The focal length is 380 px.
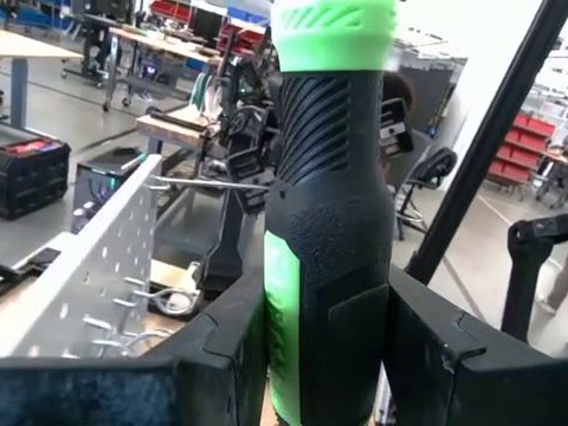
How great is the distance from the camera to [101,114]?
4.318m

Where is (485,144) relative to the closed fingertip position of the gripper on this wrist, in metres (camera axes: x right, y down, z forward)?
(0.314, -0.130, 0.502)

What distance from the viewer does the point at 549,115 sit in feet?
15.913

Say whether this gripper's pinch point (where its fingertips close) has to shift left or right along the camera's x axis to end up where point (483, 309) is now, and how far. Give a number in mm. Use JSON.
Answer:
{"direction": "right", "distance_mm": 1552}

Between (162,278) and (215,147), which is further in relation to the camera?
(215,147)

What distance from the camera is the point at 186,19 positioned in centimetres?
494.8

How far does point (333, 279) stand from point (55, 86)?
5.551 metres

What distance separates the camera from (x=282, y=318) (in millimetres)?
84

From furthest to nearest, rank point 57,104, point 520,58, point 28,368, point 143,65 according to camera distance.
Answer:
1. point 143,65
2. point 57,104
3. point 520,58
4. point 28,368

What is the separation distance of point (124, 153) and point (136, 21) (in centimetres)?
340.9

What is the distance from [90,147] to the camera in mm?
3430

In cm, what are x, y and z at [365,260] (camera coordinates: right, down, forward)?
(1.7, 1.0, 7.8)

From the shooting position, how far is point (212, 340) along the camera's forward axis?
0.208 ft

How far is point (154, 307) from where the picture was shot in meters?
0.785

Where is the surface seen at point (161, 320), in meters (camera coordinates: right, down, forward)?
(-0.248, 0.217, 0.775)

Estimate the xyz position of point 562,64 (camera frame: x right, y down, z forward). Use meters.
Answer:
(3.470, -1.850, 4.670)

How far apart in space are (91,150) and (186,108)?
1.571 metres

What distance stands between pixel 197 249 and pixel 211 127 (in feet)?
2.691

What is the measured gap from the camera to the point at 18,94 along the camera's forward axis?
128.74 inches

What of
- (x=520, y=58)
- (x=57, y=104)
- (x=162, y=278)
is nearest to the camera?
(x=520, y=58)

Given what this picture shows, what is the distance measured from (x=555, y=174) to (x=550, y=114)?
32.27 inches

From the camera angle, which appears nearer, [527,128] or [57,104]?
[57,104]

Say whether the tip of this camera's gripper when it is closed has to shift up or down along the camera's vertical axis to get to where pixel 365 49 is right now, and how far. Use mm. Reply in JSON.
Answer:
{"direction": "up", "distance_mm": 50}

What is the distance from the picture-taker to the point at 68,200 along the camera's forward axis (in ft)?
8.786

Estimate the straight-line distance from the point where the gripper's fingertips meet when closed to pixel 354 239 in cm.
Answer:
3.6

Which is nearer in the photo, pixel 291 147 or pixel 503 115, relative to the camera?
pixel 291 147

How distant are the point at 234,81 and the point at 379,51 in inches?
82.94
